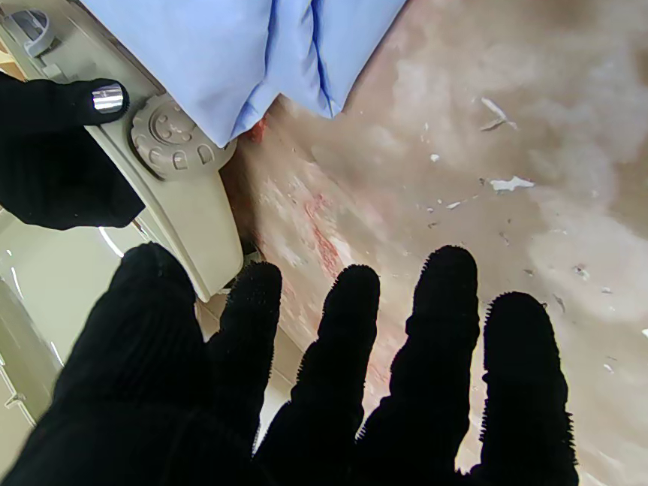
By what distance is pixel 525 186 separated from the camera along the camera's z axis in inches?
5.75

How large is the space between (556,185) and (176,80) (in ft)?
0.443

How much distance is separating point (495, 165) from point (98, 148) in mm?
201

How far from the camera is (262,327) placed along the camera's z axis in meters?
0.124

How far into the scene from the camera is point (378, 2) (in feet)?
0.420

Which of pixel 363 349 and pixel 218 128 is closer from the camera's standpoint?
pixel 363 349

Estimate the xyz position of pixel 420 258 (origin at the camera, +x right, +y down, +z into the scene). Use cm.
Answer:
(4.6, 0.8, 20.8)

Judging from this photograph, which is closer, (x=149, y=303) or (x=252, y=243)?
(x=149, y=303)

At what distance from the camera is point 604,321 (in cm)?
15.5

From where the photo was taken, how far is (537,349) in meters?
0.112

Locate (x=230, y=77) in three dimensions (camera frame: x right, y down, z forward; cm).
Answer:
(-3.5, -6.1, 15.0)

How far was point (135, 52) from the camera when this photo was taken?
0.505ft

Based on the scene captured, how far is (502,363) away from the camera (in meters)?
0.112

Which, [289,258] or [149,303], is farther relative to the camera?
[289,258]

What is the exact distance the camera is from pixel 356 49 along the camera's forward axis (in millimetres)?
142

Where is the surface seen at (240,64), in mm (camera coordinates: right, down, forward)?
(-30, -64, 145)

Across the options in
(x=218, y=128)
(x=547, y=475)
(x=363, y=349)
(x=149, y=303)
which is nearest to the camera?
(x=149, y=303)

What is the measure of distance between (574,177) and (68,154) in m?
0.231

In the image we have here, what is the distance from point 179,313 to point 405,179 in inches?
5.27

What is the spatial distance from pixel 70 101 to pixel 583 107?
0.639 feet

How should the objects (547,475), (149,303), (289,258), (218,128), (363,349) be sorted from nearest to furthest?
(149,303), (547,475), (363,349), (218,128), (289,258)

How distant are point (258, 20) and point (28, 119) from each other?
0.426 ft

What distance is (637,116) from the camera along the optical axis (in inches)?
4.46
